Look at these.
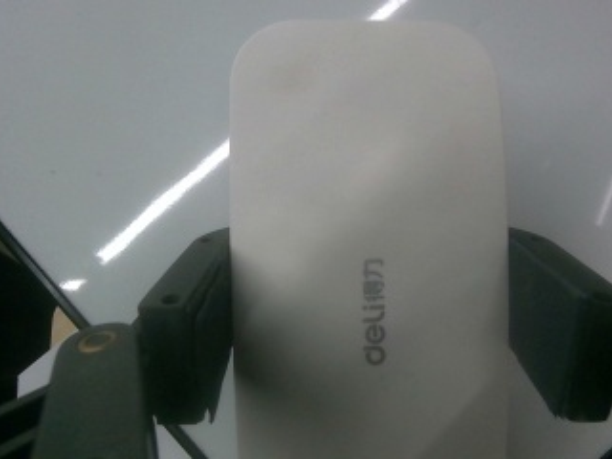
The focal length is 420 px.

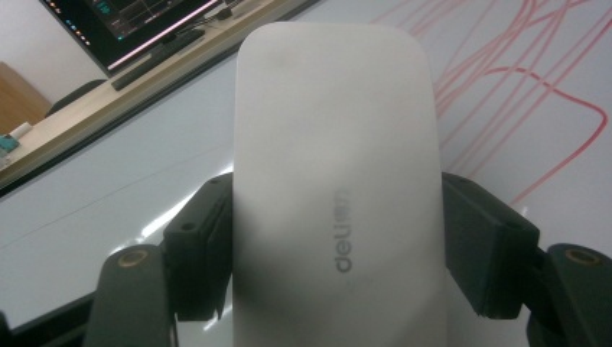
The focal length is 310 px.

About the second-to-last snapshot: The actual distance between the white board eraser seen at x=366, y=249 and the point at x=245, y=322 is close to 31 mm.
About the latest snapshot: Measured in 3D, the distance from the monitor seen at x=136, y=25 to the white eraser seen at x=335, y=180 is 1650 mm.
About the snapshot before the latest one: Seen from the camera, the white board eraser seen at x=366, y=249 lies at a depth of 91 mm.
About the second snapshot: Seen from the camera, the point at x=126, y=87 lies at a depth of 1212 mm.
